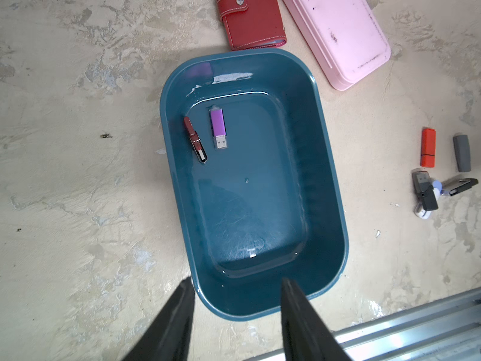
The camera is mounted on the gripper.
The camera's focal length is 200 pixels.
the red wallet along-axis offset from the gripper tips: 251 millimeters
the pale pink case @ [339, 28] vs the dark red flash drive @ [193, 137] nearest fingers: the dark red flash drive
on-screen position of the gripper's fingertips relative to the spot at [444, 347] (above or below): above
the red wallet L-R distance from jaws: 13 millimeters right
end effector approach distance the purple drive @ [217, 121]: 193 millimeters
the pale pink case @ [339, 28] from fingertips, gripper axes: 127 millimeters right, 130 millimeters up, 251 millimeters forward
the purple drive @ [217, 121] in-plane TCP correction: 30 millimeters left, 31 millimeters up
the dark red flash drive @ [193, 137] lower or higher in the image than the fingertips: higher
